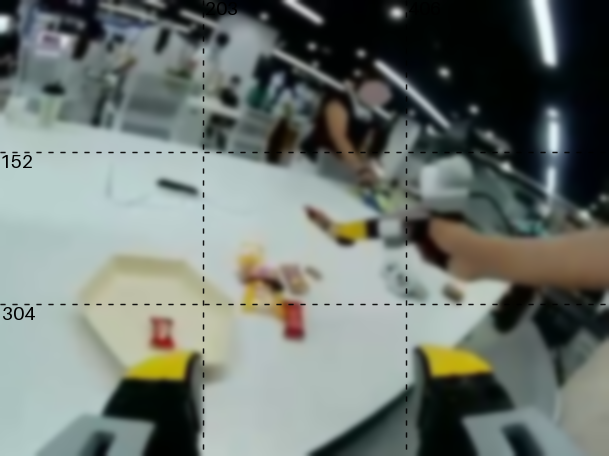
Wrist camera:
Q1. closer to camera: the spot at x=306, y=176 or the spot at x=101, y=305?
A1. the spot at x=101, y=305

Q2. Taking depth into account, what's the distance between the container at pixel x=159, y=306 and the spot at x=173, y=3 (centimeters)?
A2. 658.3 centimeters

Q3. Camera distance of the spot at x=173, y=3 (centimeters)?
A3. 437.8 centimeters

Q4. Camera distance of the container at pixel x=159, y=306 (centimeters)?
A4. 37.1 centimeters

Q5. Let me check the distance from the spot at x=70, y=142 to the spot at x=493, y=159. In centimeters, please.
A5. 608.9 centimeters

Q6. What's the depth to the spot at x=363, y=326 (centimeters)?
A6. 55.0 centimeters

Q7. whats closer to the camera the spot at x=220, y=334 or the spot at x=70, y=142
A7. the spot at x=220, y=334

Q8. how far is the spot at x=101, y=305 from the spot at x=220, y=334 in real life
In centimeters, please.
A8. 16.5 centimeters

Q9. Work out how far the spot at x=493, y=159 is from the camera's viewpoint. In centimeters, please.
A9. 482.4 centimeters

